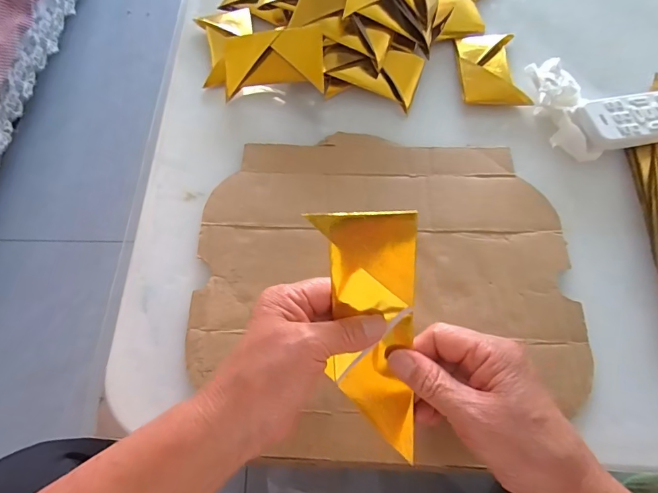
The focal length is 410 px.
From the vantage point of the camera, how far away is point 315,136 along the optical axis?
16.26 inches

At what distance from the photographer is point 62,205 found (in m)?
0.891

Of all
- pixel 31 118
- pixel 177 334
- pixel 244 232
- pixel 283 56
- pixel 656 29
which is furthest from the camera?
pixel 31 118

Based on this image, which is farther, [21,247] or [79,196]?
[79,196]

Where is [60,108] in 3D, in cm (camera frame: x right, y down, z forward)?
(-65.3, -33.5, 94.5)

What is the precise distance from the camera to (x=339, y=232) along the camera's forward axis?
247 millimetres

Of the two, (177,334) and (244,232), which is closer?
(177,334)

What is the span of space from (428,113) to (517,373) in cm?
28.2

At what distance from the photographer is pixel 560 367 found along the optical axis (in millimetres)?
328

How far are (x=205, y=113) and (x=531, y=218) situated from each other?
0.332 m

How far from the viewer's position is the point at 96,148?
3.199 ft

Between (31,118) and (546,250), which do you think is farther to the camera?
(31,118)

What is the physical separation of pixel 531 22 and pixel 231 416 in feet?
1.737

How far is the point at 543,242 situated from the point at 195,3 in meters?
0.469

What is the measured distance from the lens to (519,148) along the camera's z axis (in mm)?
411

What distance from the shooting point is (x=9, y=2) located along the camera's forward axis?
2.597 feet

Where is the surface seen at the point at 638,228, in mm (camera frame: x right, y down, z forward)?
(259, -15, 367)

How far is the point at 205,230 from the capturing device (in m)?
0.360

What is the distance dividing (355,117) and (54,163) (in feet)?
2.643

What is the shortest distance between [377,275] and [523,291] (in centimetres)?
16.0

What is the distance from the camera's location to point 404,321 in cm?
27.3

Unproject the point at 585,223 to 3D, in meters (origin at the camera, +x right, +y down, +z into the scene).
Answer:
(0.219, -0.019, 0.373)

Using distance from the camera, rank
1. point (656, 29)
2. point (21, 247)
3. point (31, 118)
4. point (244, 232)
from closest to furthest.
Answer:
point (244, 232) < point (656, 29) < point (21, 247) < point (31, 118)
